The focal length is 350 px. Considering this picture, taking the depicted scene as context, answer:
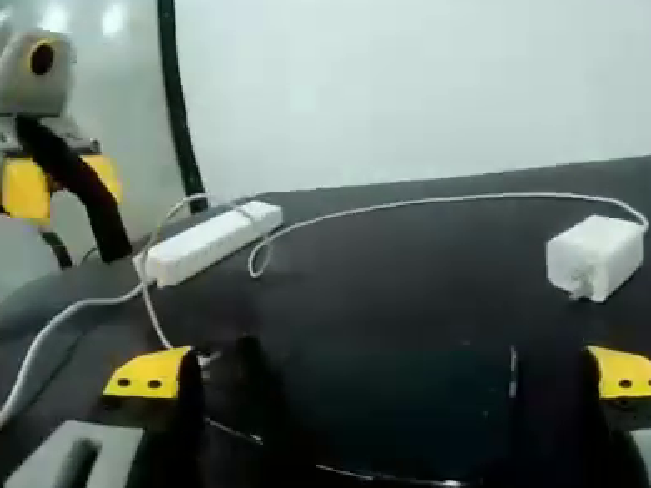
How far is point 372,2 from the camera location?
504mm

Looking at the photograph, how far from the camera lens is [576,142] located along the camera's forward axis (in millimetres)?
394

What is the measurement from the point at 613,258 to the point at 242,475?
7.57 inches

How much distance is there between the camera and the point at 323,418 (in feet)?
0.452

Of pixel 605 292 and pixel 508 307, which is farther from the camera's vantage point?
pixel 508 307

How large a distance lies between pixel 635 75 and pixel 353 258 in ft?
1.481

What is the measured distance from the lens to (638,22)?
25.6 cm

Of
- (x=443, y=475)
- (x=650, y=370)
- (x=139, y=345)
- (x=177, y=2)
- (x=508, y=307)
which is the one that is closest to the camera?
(x=650, y=370)

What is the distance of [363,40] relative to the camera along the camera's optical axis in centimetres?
54.7

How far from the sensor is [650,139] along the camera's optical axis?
0.315 metres

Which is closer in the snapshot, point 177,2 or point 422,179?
point 422,179

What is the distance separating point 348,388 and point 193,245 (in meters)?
0.294

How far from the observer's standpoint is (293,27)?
62.7cm

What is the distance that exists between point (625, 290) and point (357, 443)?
0.508ft

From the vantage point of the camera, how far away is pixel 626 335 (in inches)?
4.33

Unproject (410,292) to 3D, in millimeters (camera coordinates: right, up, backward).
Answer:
(55, -33, -226)

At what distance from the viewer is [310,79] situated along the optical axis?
0.651m

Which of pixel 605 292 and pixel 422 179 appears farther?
pixel 422 179

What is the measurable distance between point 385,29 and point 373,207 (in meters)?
0.319

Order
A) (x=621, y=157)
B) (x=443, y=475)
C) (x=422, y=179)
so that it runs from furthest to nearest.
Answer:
(x=422, y=179)
(x=621, y=157)
(x=443, y=475)

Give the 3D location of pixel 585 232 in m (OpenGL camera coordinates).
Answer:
(0.143, 0.002, -0.157)

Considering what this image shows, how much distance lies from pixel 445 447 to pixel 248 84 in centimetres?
83.1

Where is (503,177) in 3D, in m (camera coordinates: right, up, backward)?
(0.251, 0.091, -0.447)
